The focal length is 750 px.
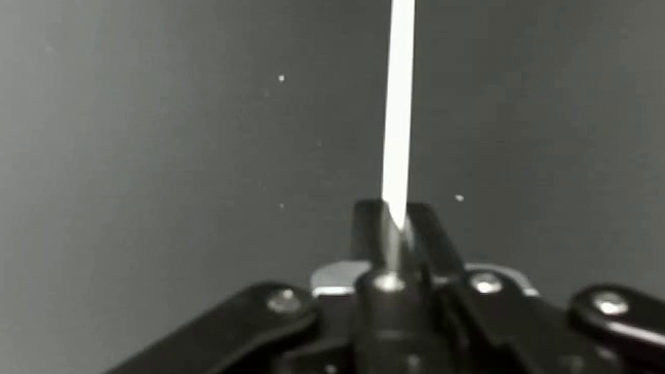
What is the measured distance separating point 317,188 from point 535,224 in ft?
0.240

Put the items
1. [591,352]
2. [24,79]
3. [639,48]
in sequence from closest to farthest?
1. [591,352]
2. [24,79]
3. [639,48]

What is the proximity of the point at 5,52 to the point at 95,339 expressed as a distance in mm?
100

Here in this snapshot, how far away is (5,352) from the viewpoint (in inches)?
9.73

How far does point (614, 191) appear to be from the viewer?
0.829 feet

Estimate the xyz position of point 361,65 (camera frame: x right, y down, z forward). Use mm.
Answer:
(8, -36, 224)

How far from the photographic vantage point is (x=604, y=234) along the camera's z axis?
259 mm

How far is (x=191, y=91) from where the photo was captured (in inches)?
8.67

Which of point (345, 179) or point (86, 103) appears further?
point (345, 179)

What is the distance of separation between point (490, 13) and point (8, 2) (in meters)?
0.138

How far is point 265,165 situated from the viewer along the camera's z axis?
0.764 feet

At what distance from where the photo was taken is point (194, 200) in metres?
0.234

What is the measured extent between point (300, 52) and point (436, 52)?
0.041 metres

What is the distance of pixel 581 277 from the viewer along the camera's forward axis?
0.265 meters

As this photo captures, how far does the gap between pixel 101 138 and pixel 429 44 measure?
0.102 metres

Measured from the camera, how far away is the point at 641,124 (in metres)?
0.245

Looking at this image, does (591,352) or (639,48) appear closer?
(591,352)

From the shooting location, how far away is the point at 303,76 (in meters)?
0.223

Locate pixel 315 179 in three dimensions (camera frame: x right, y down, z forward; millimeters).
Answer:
(-6, -3, 237)

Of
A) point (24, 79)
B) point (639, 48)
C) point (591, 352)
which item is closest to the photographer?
point (591, 352)

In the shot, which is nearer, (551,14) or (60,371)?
(551,14)

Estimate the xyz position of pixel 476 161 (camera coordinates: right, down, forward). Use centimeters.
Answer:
(4.5, -0.8, 24.2)

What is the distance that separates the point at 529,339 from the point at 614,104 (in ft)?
0.498
